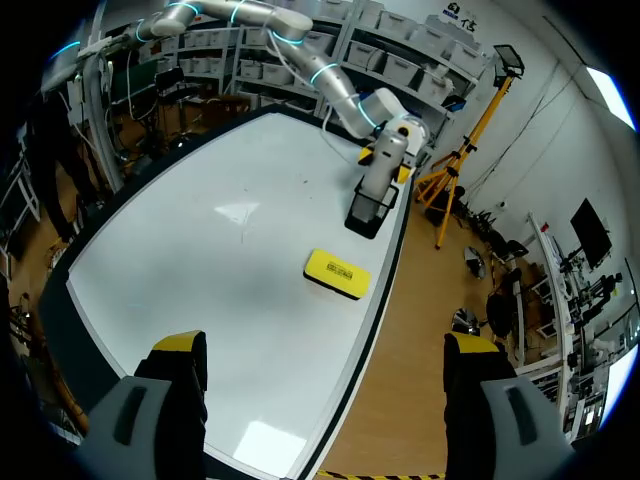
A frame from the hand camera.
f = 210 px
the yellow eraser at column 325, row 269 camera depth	34.8cm
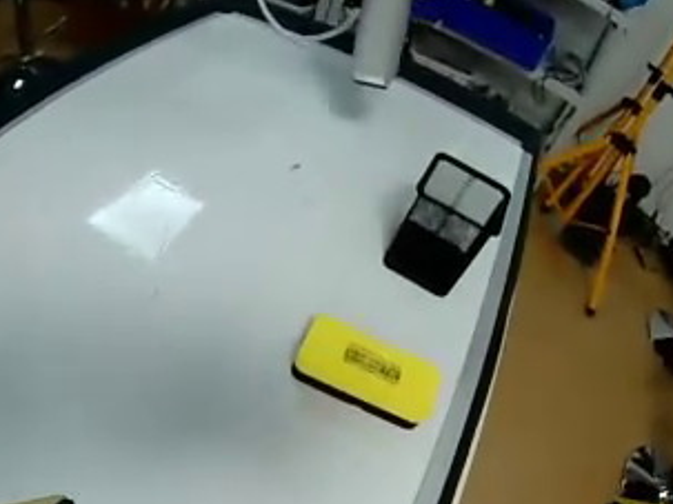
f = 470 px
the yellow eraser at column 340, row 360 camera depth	34.8cm
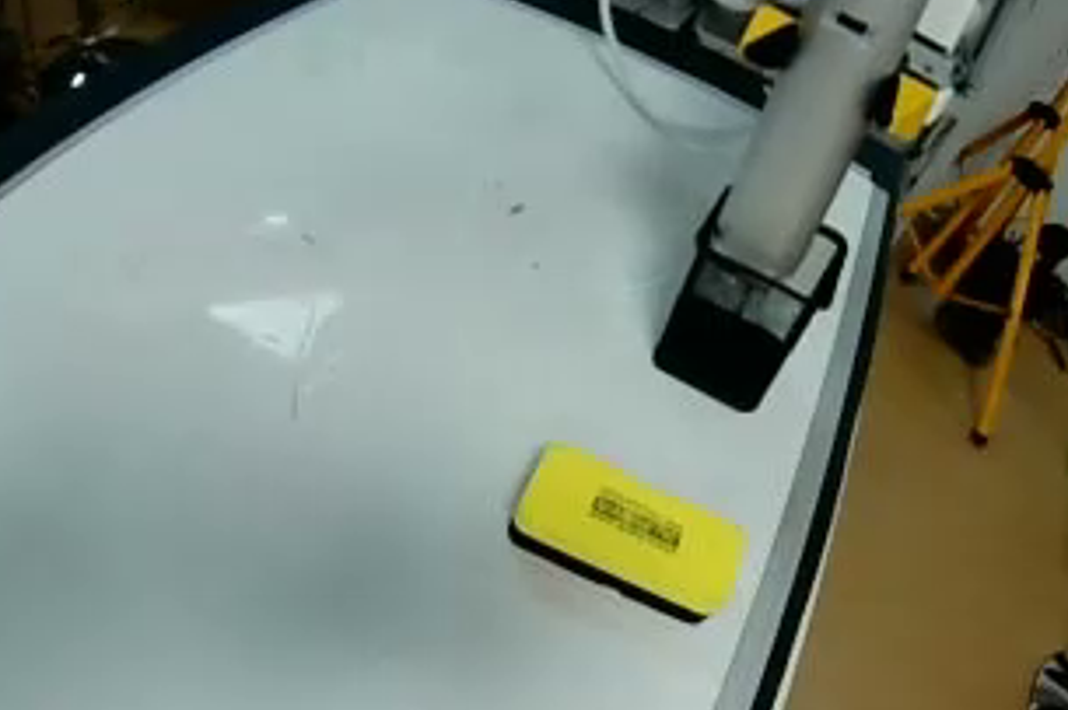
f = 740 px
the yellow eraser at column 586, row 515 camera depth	34.8cm
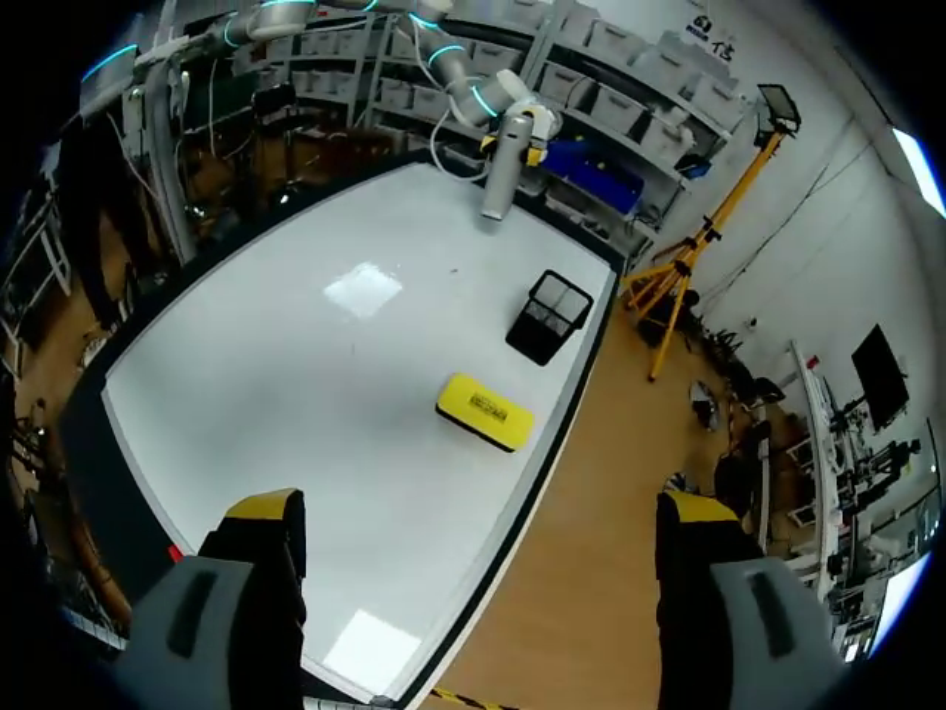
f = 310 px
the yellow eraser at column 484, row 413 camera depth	35.1cm
